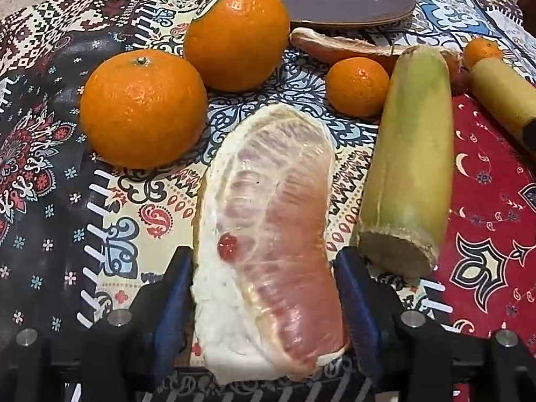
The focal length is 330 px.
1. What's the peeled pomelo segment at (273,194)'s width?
38 millimeters
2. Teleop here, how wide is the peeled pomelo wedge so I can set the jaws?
46 millimeters
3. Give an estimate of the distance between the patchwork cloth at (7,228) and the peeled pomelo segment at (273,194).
132 millimeters
